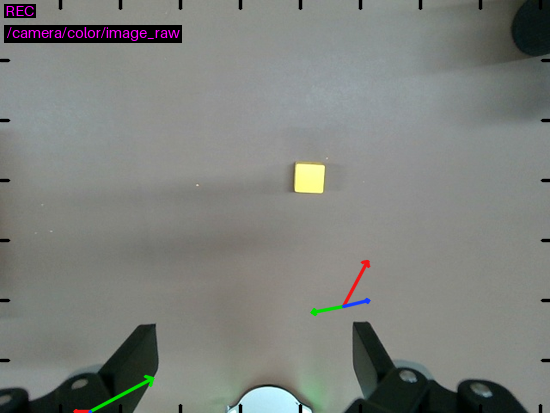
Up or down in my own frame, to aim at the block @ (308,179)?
up
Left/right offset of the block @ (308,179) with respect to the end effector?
right 70 mm
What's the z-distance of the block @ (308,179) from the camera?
580 mm
